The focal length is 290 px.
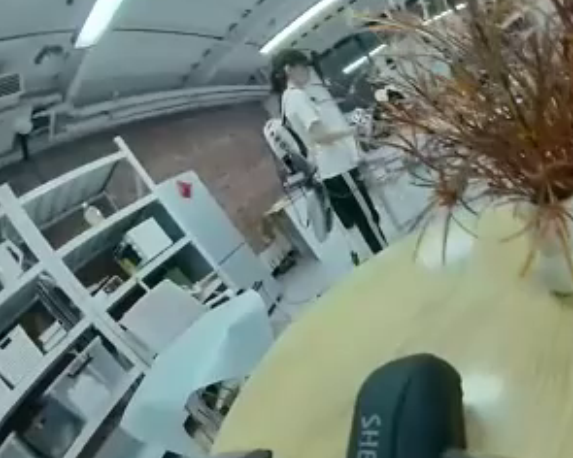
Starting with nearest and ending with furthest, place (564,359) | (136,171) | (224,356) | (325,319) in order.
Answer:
1. (564,359)
2. (325,319)
3. (224,356)
4. (136,171)

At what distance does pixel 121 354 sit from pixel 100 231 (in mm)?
806

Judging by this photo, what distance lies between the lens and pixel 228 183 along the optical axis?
3.950m

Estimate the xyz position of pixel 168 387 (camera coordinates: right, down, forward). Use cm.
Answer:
(-37.0, 44.2, 77.6)

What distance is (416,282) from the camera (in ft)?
1.030

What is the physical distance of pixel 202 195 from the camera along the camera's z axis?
2759mm

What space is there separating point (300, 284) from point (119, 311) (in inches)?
67.91

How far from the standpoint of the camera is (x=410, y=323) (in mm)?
255

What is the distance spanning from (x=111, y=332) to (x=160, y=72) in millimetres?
3054

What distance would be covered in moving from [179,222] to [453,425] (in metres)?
2.487

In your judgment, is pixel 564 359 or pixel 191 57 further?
pixel 191 57

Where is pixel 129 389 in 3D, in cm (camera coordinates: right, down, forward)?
(-102.7, 92.3, 159.7)

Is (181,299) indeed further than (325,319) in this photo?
Yes

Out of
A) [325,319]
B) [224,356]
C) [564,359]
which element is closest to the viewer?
[564,359]

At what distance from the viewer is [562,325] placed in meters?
0.139

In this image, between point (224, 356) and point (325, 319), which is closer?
point (325, 319)

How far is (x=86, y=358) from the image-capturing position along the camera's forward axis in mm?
1435

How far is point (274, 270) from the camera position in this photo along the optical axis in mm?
3780

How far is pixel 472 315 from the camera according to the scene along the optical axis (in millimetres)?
208

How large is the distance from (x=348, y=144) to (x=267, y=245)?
2.488 meters

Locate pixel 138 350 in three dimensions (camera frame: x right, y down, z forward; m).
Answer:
(-0.945, 0.697, 1.678)

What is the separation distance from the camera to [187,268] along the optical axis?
98.96 inches

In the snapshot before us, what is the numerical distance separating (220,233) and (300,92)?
1506 mm
